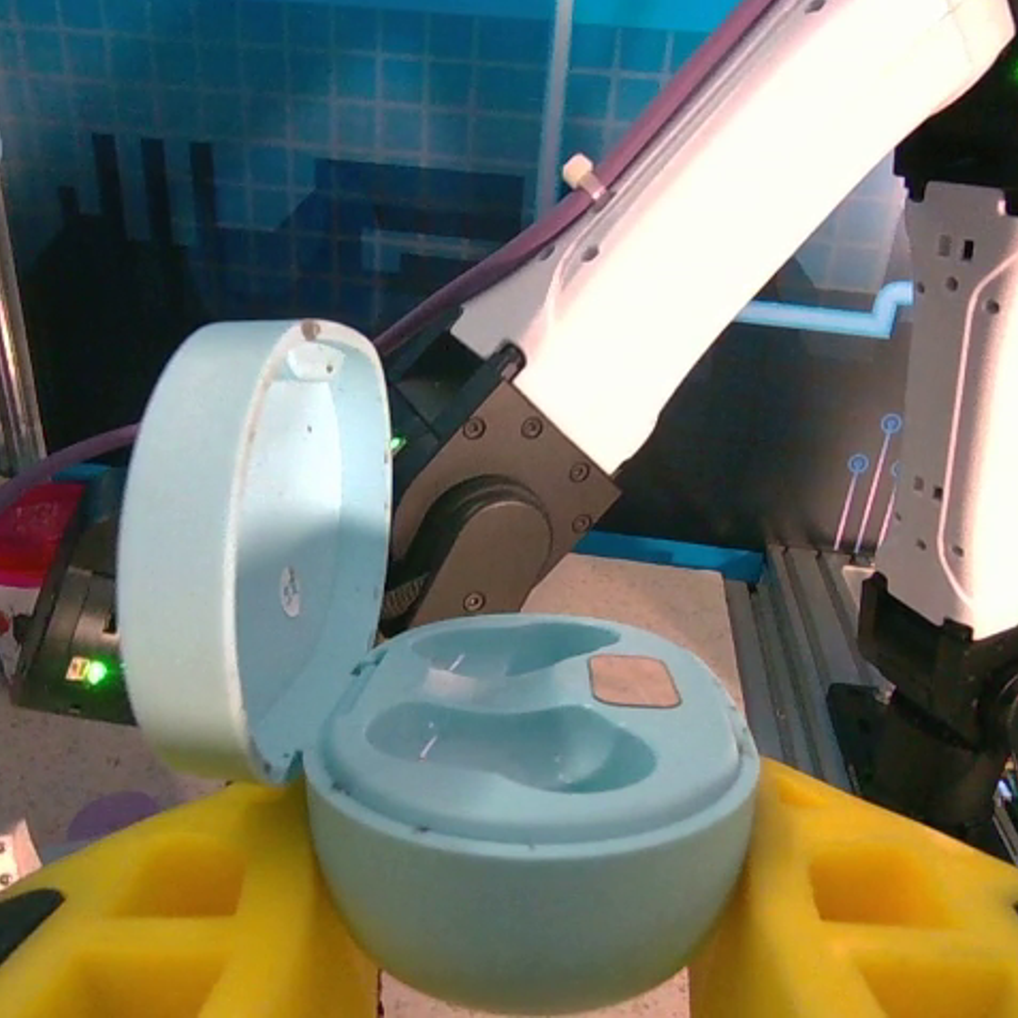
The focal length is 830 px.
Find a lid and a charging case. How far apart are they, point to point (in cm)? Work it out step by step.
Lid: pixel (237, 506), depth ~ 6.6 cm
Charging case: pixel (579, 888), depth ~ 6.2 cm
Gap in the image plane ~ 3.9 cm
Depth gap = 6.6 - 6.2 = 0.4 cm
Distance = sqrt(gap in the image plane**2 + depth gap**2) = sqrt(3.9**2 + 0.4**2) = 3.9 cm
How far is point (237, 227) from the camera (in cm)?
70.6
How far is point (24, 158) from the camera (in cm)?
70.7
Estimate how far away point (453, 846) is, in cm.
6.2
